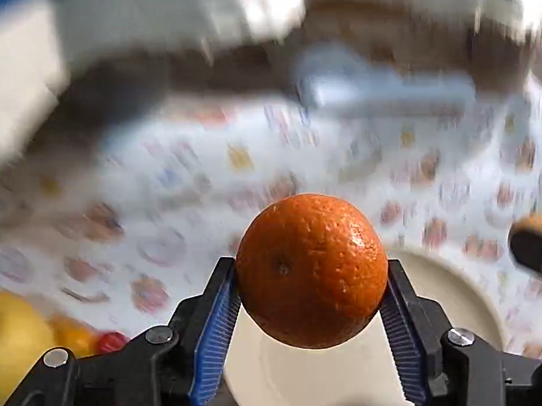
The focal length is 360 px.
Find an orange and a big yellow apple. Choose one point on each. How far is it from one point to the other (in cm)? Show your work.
Orange: pixel (312, 265), depth ≈ 9.5 cm
Big yellow apple: pixel (15, 331), depth ≈ 15.0 cm
Difference in the image plane ≈ 19.2 cm
Depth difference = 15.0 − 9.5 = 5.5 cm
Total distance = √(difference in the image plane² + depth difference²) = √(19.2² + 5.5²) = 20.0 cm
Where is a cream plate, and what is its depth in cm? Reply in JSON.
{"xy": [335, 405], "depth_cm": 19.0}
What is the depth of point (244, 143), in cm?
23.4
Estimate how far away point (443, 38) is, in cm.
38.3
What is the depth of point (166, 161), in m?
0.219
